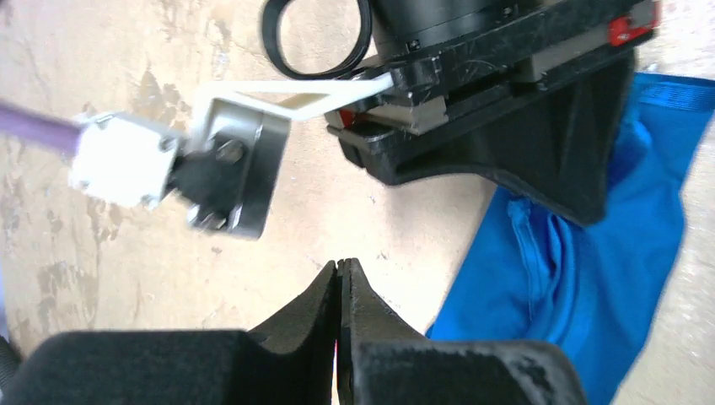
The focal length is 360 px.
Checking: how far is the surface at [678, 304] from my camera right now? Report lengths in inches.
6.8 inches
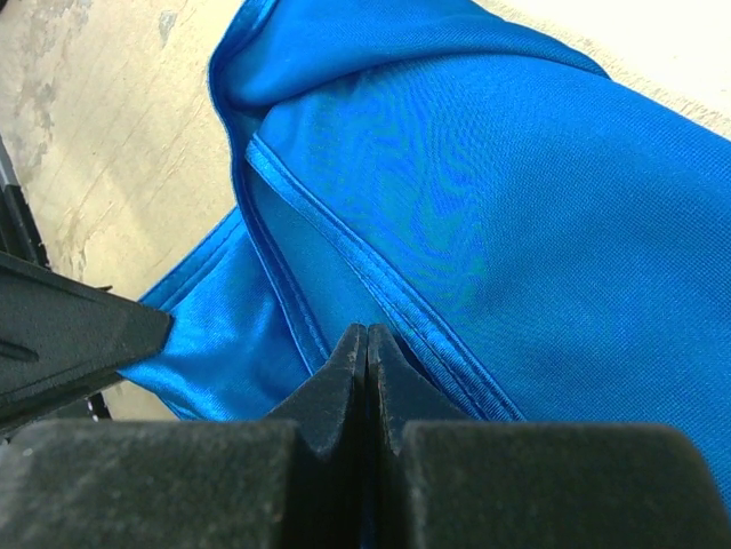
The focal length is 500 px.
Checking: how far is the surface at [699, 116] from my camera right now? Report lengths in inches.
4.2 inches
